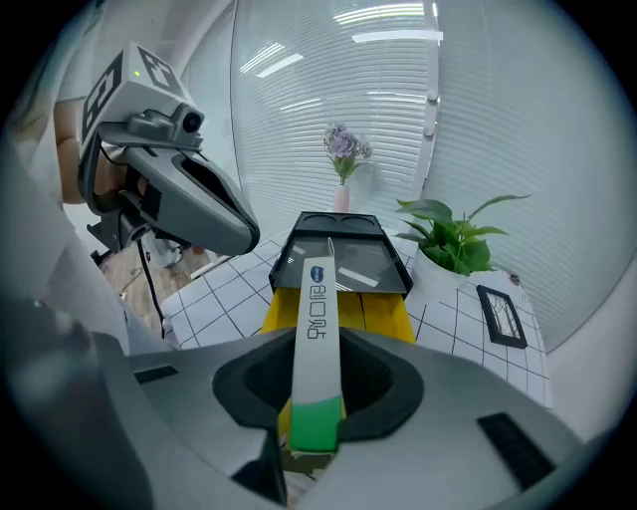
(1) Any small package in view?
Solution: yes
